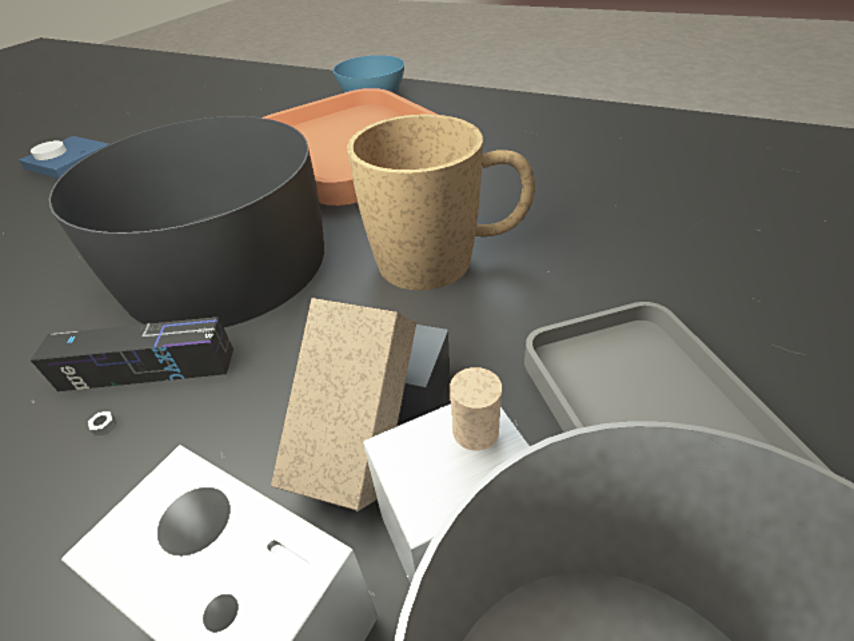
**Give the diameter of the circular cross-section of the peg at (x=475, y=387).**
0.8 inches

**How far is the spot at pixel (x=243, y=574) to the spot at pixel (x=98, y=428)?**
7.6 inches

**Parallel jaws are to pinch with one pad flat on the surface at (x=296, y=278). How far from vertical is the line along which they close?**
83 degrees

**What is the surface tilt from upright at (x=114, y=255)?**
1 degree

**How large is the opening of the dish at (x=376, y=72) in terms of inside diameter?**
3.9 inches

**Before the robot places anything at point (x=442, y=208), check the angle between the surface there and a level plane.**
88 degrees

